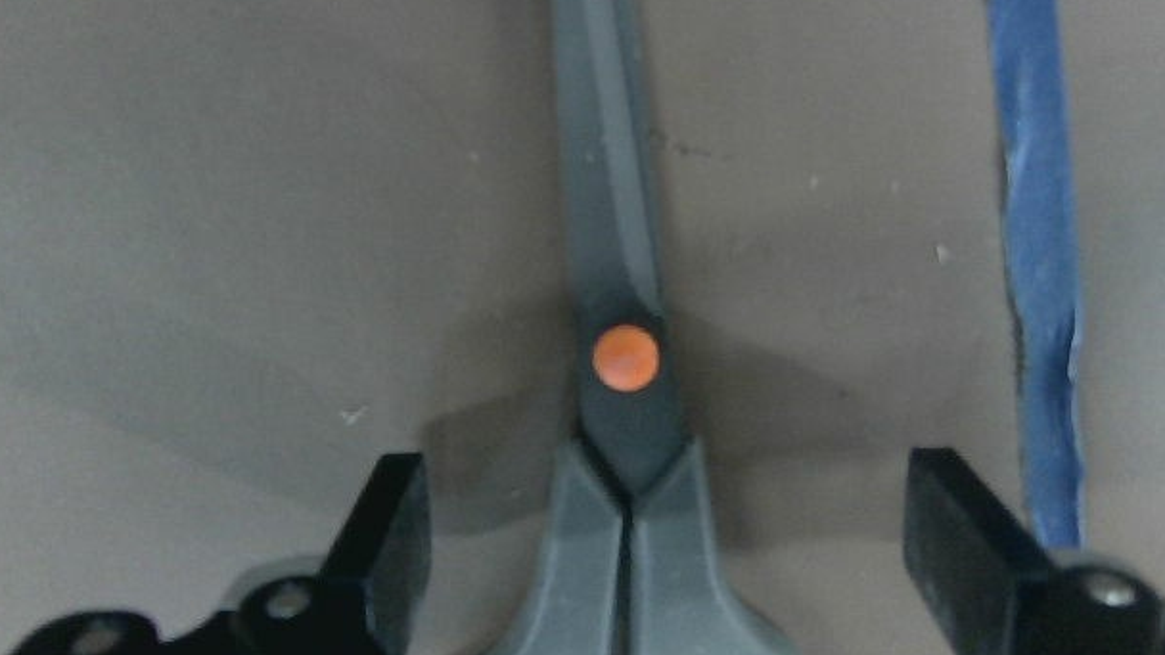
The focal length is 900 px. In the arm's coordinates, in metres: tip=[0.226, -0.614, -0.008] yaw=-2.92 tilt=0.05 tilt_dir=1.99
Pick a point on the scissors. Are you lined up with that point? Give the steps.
Scissors: at (633, 617)
Going straight down, the gripper lands at: (668, 477)
Gap right in the image ≈ -0.007 m
Gap up in the image ≈ -0.012 m
Image right, in the arm's axes = (cos(yaw), sin(yaw)) = (cos(-2.92), sin(-2.92)) = (-0.976, -0.220)
Image up, in the arm's axes = (-sin(yaw), cos(yaw)) = (0.220, -0.976)
Move = gap right × image right + gap up × image up = -0.007 × (-0.976, -0.220) + (-0.012) × (0.220, -0.976) = (0.004, 0.013) m
Target = tip + move = (0.226, -0.614) + (0.004, 0.013) = (0.230, -0.601) m
Distance to move = √(0.004² + 0.013²) = 0.014 m
Lined up (within 0.02 m)? 0.014 < 0.02, so yes
